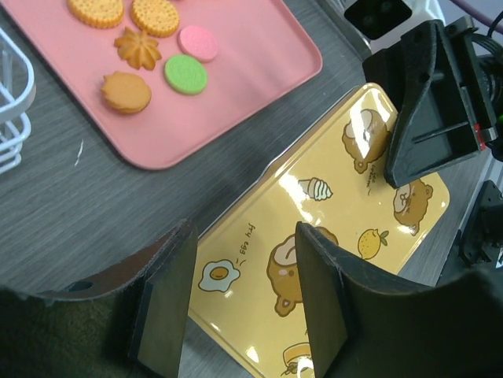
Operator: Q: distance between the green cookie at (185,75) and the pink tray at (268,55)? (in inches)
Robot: 5.0 inches.
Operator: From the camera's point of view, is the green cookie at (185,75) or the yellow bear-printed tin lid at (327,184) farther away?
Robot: The green cookie.
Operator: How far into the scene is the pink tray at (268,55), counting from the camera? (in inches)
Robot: 15.1 inches.
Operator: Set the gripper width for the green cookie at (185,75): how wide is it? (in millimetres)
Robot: 44 millimetres.
